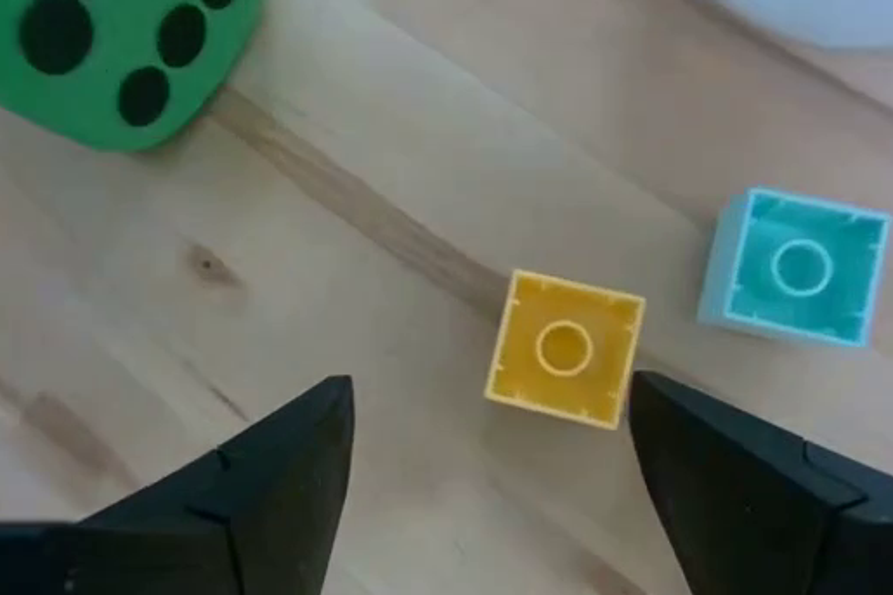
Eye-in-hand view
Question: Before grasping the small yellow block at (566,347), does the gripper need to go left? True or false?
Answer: false

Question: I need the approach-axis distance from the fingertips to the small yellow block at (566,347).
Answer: around 3 centimeters

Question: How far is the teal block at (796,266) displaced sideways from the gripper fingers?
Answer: right: 7 centimeters

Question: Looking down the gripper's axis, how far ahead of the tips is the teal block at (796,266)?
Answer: around 3 centimeters

